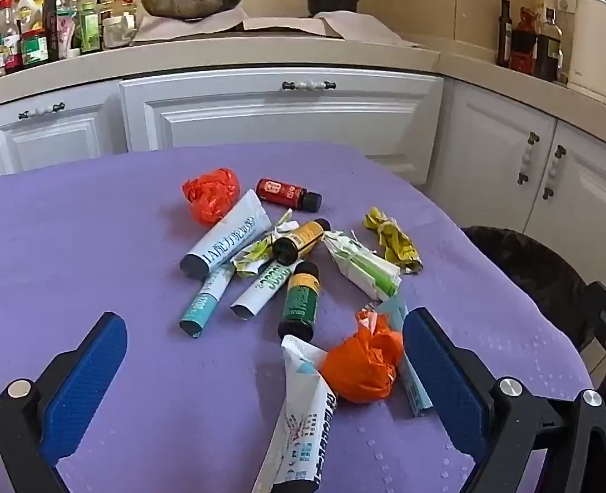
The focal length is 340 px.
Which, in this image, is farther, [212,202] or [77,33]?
[77,33]

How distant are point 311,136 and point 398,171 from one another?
0.286 meters

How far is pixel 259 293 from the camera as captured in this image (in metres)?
0.241

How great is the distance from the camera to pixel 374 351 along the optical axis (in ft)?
0.567

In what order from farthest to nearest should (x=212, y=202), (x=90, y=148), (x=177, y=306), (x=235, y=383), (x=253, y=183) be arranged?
(x=90, y=148)
(x=253, y=183)
(x=212, y=202)
(x=177, y=306)
(x=235, y=383)

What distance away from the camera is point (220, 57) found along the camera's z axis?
61.3 centimetres

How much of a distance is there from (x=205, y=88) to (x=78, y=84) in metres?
0.286

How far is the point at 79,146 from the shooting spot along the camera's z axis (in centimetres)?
62.0

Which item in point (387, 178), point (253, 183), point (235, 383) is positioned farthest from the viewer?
point (387, 178)

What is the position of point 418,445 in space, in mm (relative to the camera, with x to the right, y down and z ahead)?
(68, 113, 163)

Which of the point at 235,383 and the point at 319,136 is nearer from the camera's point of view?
the point at 235,383

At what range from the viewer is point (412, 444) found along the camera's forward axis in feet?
0.538

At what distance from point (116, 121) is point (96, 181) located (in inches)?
12.26

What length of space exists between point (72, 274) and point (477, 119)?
34.62 inches

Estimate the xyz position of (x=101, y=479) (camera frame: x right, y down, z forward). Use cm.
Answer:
(-10.1, 12.8, 12.6)

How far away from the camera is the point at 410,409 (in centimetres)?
18.3

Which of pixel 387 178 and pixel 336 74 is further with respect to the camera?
pixel 336 74

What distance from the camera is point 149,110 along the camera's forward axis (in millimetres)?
600

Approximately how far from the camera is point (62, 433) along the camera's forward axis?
0.191ft

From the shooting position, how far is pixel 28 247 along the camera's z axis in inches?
10.79

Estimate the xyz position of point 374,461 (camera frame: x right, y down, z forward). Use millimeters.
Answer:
(42, 116, 156)

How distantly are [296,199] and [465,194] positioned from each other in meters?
0.661

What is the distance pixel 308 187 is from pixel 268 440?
306mm
